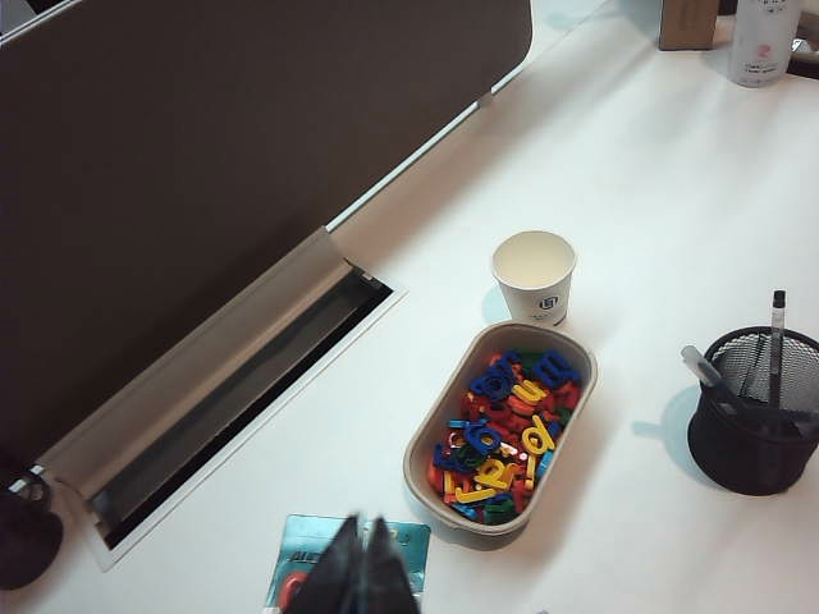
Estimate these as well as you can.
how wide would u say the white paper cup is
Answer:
0.070 metres.
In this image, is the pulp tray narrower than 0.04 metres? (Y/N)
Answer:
N.
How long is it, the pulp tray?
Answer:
0.196 metres.
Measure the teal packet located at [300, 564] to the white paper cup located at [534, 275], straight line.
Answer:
0.322 metres.
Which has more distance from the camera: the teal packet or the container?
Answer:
The teal packet.
